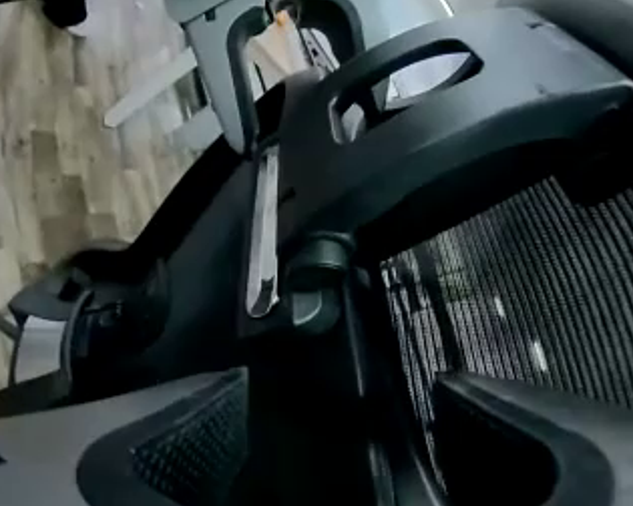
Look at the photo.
- Judging from the image, how far is the surface at [83, 29] from the surface at [195, 121]? Roughly is fine. Tell me briefly.
- About 1.1 m apart.
- How far do you reckon the surface at [53, 137] is from the surface at [189, 121]? Roughly is fine. Tell me briefly.
- About 1.1 m.
- How far does the surface at [209, 71] sit from the surface at [113, 73]? Roughly is fine. Tell me briefly.
- roughly 2.4 m
- Depth comparison between the surface at [209, 71] and the surface at [83, 29]: which is farther? Tell me briefly.
- The surface at [83, 29] sits farther back.
